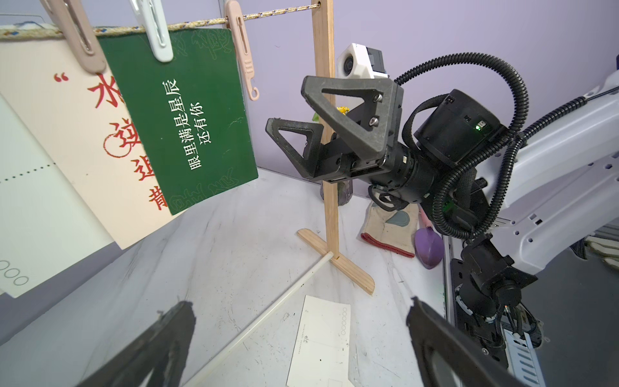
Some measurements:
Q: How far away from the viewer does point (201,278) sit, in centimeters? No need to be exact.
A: 48 cm
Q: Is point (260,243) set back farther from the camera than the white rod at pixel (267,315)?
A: yes
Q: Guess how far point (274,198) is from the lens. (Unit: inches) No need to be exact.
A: 28 in
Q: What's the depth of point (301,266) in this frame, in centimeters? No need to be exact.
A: 51 cm
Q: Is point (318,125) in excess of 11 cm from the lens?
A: yes
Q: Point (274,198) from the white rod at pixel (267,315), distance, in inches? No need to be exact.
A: 14 in
